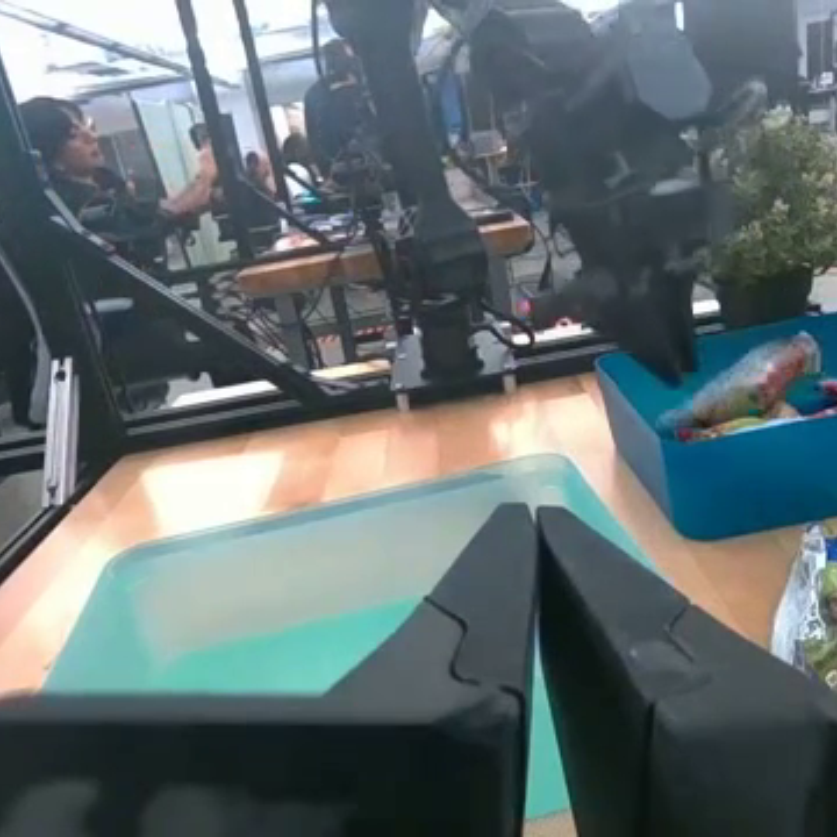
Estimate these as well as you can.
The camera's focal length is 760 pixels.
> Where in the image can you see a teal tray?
(296, 584)
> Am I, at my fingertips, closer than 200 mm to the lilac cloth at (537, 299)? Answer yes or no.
I can't see the lilac cloth here.
